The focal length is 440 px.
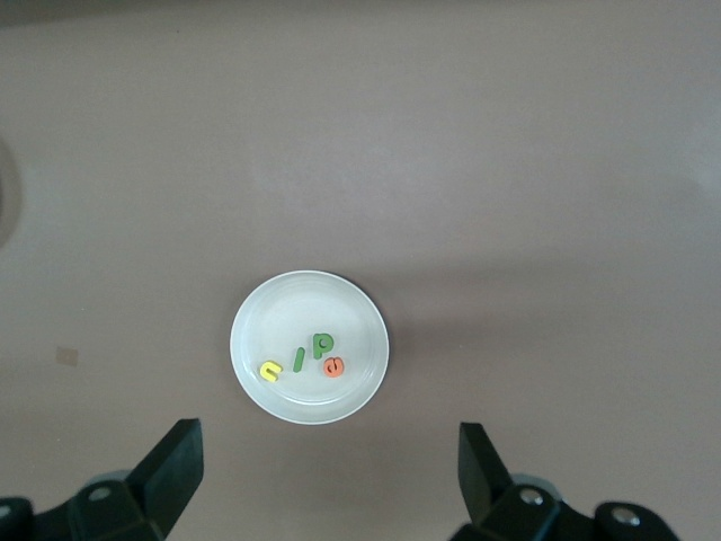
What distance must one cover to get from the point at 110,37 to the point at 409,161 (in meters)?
0.40

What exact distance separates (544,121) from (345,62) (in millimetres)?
250

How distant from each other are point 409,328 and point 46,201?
49.9 centimetres

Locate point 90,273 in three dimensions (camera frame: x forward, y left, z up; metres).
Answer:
(0.571, 0.360, -0.001)

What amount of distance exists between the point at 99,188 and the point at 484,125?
1.615 ft

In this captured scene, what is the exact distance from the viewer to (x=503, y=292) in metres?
0.55

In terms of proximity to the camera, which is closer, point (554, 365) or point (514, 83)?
point (514, 83)

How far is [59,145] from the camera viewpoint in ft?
1.81

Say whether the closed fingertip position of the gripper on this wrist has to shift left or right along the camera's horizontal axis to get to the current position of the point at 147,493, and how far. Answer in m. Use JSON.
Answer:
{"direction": "left", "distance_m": 0.046}

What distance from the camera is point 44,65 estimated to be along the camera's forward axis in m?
0.54

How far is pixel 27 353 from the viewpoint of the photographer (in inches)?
23.17

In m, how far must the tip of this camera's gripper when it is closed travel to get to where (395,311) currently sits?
0.40

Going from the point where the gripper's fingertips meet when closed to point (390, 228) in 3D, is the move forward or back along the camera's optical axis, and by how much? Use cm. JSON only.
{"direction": "forward", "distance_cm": 38.1}

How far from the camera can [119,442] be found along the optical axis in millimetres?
598

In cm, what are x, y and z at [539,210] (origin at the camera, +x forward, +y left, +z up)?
(53.4, -21.6, 7.6)

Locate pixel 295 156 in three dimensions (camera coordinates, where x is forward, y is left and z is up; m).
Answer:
(0.540, 0.084, 0.144)

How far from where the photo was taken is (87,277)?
572mm

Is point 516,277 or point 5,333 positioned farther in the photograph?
point 5,333

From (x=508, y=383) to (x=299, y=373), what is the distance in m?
0.27

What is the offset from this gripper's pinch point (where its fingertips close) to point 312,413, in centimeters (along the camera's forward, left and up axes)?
(39.8, 5.5, -12.2)

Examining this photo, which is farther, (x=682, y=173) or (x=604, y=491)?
(x=604, y=491)

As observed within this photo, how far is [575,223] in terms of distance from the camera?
0.53m

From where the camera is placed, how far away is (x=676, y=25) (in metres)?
0.50

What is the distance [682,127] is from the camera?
51.4 cm

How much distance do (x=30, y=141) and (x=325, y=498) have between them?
60.7 centimetres
